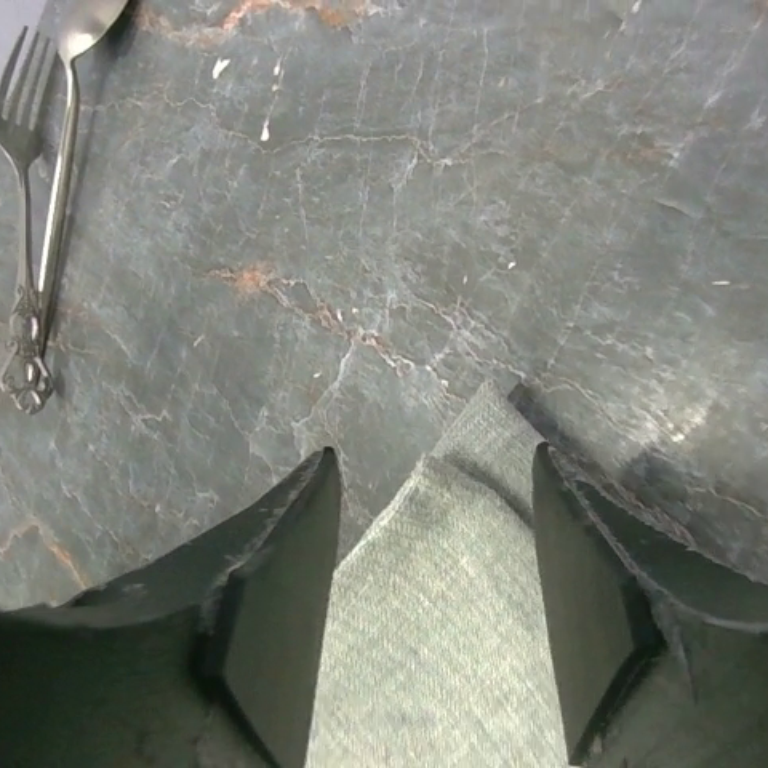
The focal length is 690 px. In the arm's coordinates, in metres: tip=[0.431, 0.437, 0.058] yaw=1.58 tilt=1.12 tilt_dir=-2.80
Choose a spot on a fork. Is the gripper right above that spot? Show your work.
Fork: pixel (20, 100)
Going straight down, the gripper lands at: (504, 466)
Error right in the picture ≈ -0.292 m
Error up in the picture ≈ 0.195 m
Picture right, in the arm's axes = (cos(yaw), sin(yaw)) = (cos(1.58), sin(1.58)) = (-0.009, 1.000)
Picture up, in the arm's axes = (-sin(yaw), cos(yaw)) = (-1.000, -0.009)
Move = error right × picture right + error up × picture up = -0.292 × (-0.009, 1.000) + 0.195 × (-1.000, -0.009) = (-0.192, -0.294) m
Target = tip + move = (0.431, 0.437) + (-0.192, -0.294) = (0.239, 0.143) m
Distance to move = √((-0.192)² + (-0.294)²) = 0.351 m
Lined up (within 0.02 m)? 0.351 ≥ 0.02, so no
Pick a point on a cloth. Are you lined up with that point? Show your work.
Cloth: pixel (434, 696)
Going straight down, the gripper lands at: (504, 466)
Error right in the picture ≈ -0.029 m
Error up in the picture ≈ -0.064 m
Picture right, in the arm's axes = (cos(yaw), sin(yaw)) = (cos(1.58), sin(1.58)) = (-0.009, 1.000)
Picture up, in the arm's axes = (-sin(yaw), cos(yaw)) = (-1.000, -0.009)
Move = error right × picture right + error up × picture up = -0.029 × (-0.009, 1.000) + (-0.064) × (-1.000, -0.009) = (0.064, -0.028) m
Target = tip + move = (0.431, 0.437) + (0.064, -0.028) = (0.495, 0.409) m
Distance to move = √(0.064² + (-0.028)²) = 0.070 m
Lined up (within 0.02 m)? 0.070 ≥ 0.02, so no
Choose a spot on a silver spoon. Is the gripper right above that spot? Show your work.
Silver spoon: pixel (90, 31)
Going straight down, the gripper lands at: (504, 466)
Error right in the picture ≈ -0.224 m
Error up in the picture ≈ 0.208 m
Picture right, in the arm's axes = (cos(yaw), sin(yaw)) = (cos(1.58), sin(1.58)) = (-0.009, 1.000)
Picture up, in the arm's axes = (-sin(yaw), cos(yaw)) = (-1.000, -0.009)
Move = error right × picture right + error up × picture up = -0.224 × (-0.009, 1.000) + 0.208 × (-1.000, -0.009) = (-0.206, -0.226) m
Target = tip + move = (0.431, 0.437) + (-0.206, -0.226) = (0.225, 0.211) m
Distance to move = √((-0.206)² + (-0.226)²) = 0.306 m
Lined up (within 0.02 m)? 0.306 ≥ 0.02, so no
